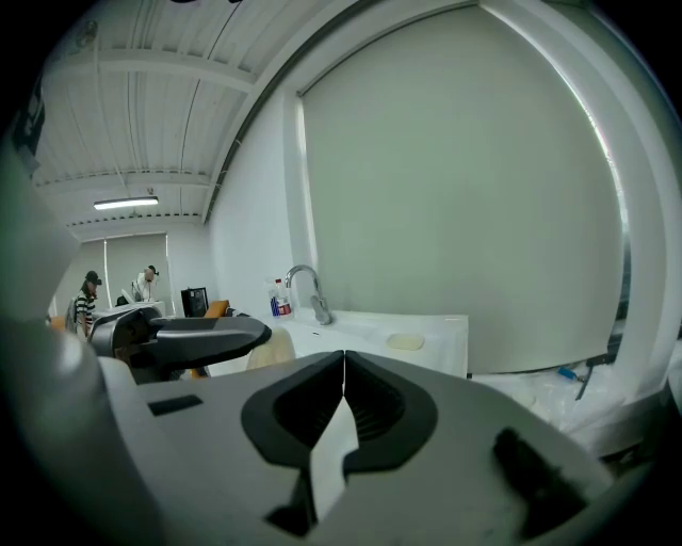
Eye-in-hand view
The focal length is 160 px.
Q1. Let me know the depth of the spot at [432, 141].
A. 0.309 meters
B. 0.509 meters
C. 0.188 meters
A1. B. 0.509 meters

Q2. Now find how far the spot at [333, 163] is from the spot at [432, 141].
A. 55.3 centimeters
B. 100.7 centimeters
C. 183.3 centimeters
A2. A. 55.3 centimeters

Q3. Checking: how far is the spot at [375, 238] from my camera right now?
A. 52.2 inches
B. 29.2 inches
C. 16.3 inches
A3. B. 29.2 inches

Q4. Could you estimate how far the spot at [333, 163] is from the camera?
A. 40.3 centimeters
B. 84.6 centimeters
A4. B. 84.6 centimeters

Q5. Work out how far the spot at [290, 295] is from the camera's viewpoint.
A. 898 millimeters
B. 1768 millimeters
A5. A. 898 millimeters

